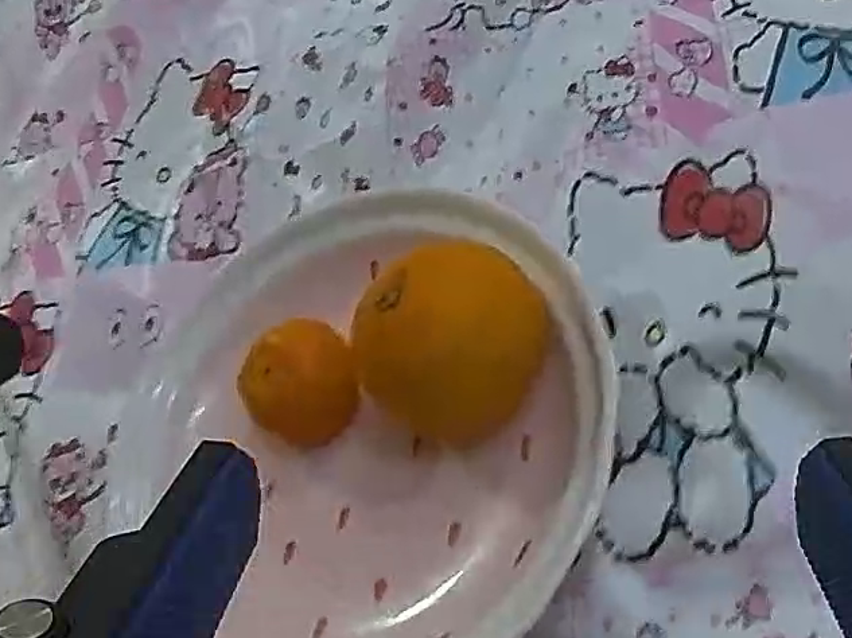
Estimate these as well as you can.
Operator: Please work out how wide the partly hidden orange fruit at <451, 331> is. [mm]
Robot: Around 59 millimetres
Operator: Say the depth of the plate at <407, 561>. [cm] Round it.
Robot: Around 25 centimetres
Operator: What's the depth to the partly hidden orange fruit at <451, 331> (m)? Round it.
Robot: Around 0.24 metres
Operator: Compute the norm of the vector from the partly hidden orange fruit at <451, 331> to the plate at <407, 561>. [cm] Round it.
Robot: Around 8 centimetres
